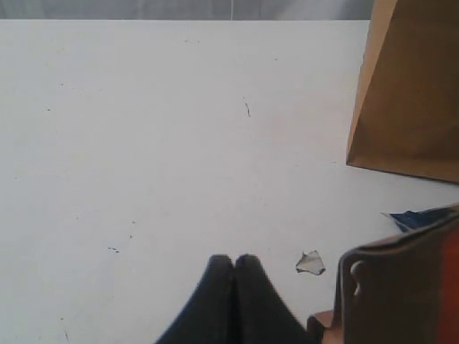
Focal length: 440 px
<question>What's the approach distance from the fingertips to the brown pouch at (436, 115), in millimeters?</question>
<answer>257 millimeters along the approach axis.</answer>
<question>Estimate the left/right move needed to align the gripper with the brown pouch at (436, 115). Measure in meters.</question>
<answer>Roughly 0.169 meters right.</answer>
